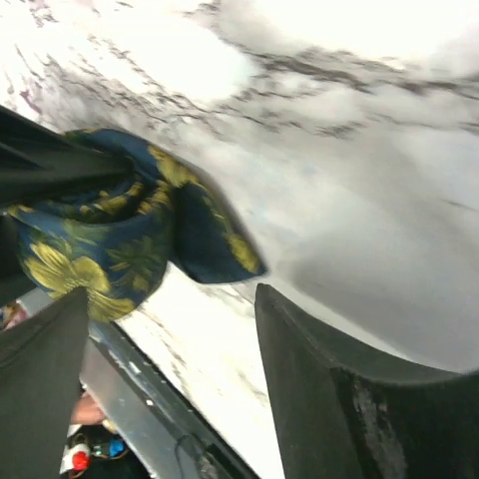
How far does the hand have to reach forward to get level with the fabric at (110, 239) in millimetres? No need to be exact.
14 millimeters

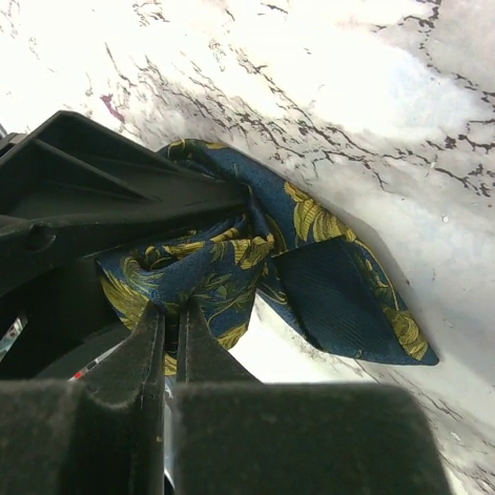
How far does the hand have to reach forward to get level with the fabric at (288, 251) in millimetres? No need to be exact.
16 millimeters

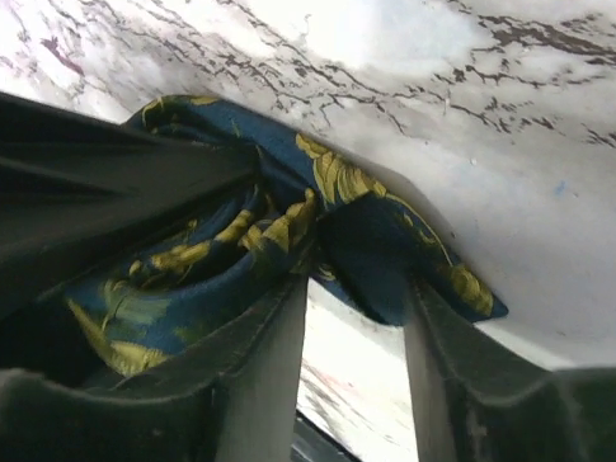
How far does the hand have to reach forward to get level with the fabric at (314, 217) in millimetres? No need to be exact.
11 millimeters

